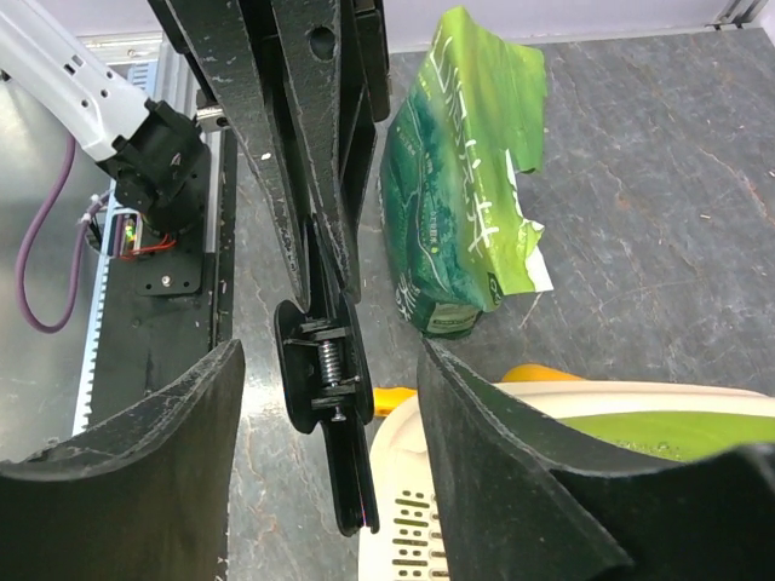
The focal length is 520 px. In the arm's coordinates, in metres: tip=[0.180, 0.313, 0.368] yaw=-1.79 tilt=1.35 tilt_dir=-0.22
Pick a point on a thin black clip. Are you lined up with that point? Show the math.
Thin black clip: at (326, 378)
Going straight down, the gripper lands at: (329, 353)
Error right in the image ≈ -0.001 m
Error up in the image ≈ -0.007 m
Image right, in the arm's axes = (cos(yaw), sin(yaw)) = (cos(-1.79), sin(-1.79)) = (-0.217, -0.976)
Image up, in the arm's axes = (-sin(yaw), cos(yaw)) = (0.976, -0.217)
Move = error right · image right + error up · image up = -0.001 · (-0.217, -0.976) + (-0.007) · (0.976, -0.217) = (-0.007, 0.002) m
Target = tip + move = (0.180, 0.313) + (-0.007, 0.002) = (0.173, 0.315) m
Length of the move = √((-0.007)² + 0.002²) = 0.007 m
Lined up (within 0.02 m)? 0.007 < 0.02, so yes
